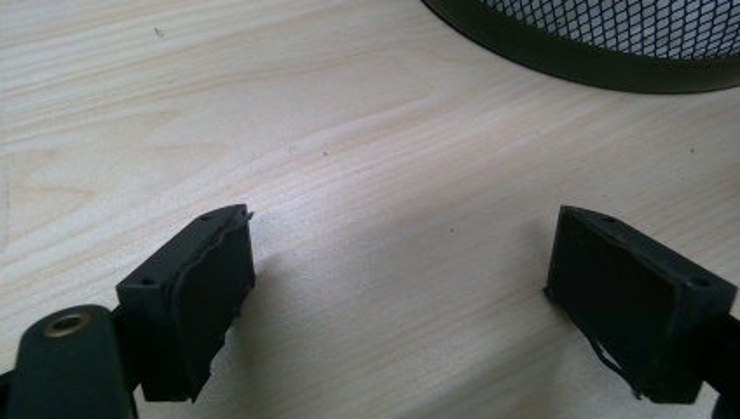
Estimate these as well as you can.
<question>depth check: the spot at (575, 383) vs the spot at (369, 77), which is farther
Tell me briefly.</question>
<answer>It would be the spot at (369, 77).</answer>
<question>I'd like the distance from the camera to the spot at (580, 46). I need it in inches. Tell me briefly.</question>
<answer>The spot at (580, 46) sits about 5.0in away.</answer>
<question>The spot at (692, 107) is it farther from camera than the spot at (524, 350)? Yes or no?</question>
<answer>yes</answer>
<question>Quick check: how far is the spot at (692, 107) from the spot at (524, 350) in inches? Tell me briefly.</question>
<answer>Estimated: 4.4in.</answer>
<question>I'm checking: the spot at (606, 112) further than 4in from the camera? Yes or no?</question>
<answer>yes</answer>
